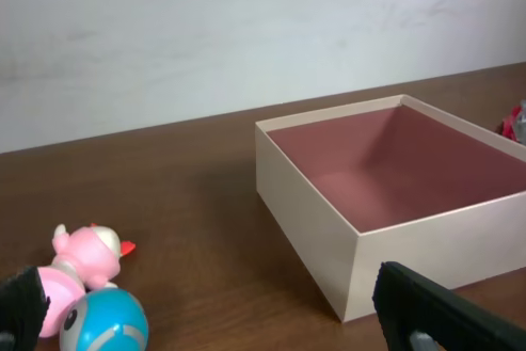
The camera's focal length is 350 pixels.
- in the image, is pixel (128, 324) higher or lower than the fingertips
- Lower
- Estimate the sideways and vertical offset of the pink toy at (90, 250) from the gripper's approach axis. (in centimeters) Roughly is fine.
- Left: 11 centimeters, down: 13 centimeters
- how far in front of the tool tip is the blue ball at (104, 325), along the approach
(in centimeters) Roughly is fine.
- Roughly 8 centimeters
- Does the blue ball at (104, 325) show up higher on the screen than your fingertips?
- No
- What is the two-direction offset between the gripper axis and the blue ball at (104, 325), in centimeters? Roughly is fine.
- Left: 7 centimeters, down: 12 centimeters
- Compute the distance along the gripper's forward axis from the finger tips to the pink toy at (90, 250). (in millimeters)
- Roughly 167 millimeters
